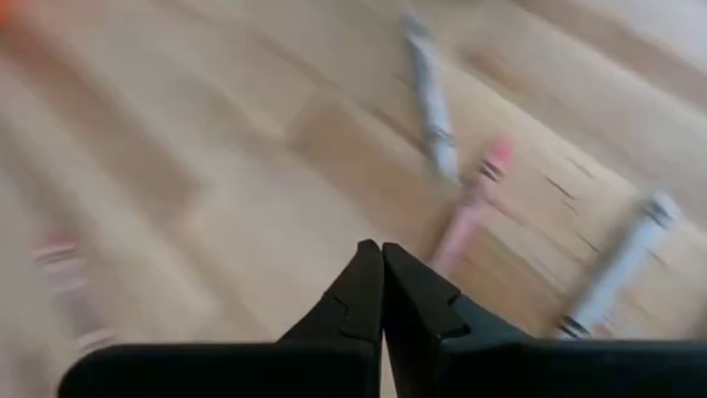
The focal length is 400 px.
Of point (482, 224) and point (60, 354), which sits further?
point (60, 354)

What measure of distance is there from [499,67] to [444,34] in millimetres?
34

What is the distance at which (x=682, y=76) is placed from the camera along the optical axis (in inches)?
7.23

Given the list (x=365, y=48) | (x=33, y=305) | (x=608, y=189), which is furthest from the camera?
(x=33, y=305)

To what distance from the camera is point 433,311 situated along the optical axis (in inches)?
2.64

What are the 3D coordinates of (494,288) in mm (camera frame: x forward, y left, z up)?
(187, -66, -42)

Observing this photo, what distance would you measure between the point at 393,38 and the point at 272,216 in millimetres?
118

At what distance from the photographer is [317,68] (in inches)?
8.79

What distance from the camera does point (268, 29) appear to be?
0.234 m

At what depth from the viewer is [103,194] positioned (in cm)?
24.1

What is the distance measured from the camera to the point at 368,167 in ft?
0.684

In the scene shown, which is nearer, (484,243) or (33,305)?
(484,243)

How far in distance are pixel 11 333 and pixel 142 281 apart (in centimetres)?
9.6

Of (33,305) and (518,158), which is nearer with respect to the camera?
(518,158)

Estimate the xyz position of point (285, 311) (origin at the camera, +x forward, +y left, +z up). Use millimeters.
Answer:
(206, 35, -59)

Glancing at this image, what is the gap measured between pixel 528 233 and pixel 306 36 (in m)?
0.162

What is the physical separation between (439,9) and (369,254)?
0.172m

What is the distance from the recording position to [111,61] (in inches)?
10.04

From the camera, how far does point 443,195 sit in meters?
0.199

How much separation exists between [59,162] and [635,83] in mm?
334

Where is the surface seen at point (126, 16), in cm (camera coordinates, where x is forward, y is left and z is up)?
(25.8, 15.3, 12.3)

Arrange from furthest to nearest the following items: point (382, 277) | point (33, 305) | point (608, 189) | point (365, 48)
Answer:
point (33, 305) → point (365, 48) → point (608, 189) → point (382, 277)

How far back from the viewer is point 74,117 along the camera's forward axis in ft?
0.835
